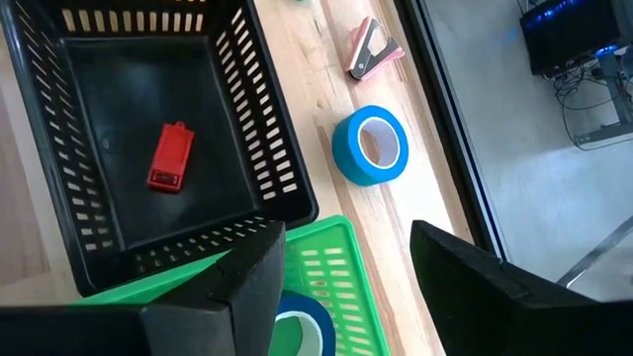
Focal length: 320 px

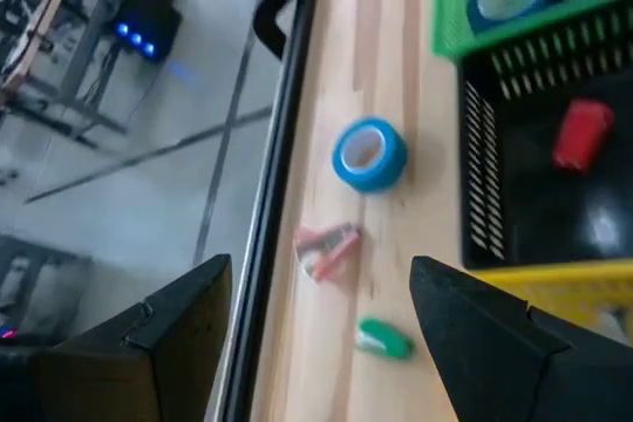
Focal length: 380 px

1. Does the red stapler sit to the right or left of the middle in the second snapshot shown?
Right
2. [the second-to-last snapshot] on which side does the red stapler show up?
Left
